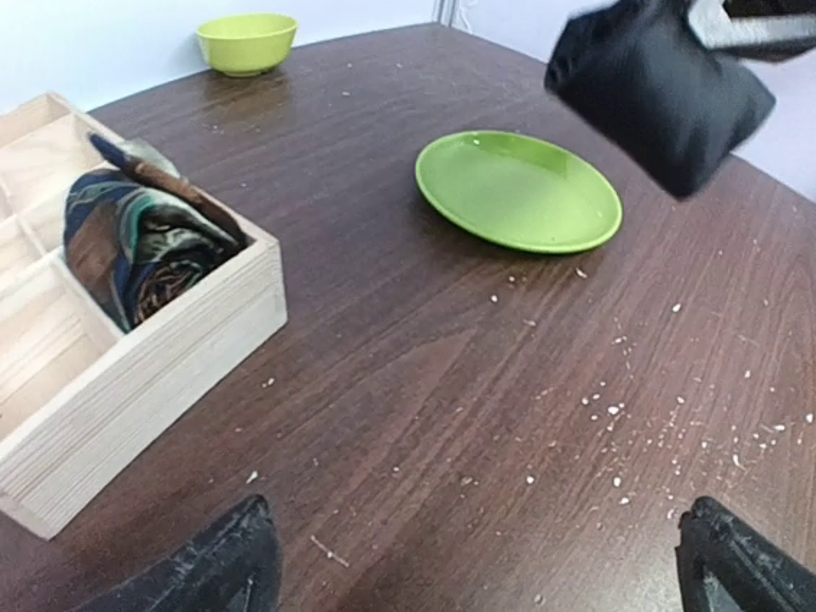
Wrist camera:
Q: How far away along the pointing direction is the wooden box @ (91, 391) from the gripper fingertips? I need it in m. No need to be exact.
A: Something like 0.04 m.
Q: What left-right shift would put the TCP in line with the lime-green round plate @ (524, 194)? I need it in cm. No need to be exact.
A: For the lime-green round plate @ (524, 194): 3 cm right.
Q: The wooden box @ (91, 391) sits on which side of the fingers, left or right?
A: My answer: left.
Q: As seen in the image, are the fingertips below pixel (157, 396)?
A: Yes.
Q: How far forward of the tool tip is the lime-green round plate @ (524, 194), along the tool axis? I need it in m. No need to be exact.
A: 0.29 m forward.
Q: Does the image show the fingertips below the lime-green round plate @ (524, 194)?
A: Yes.
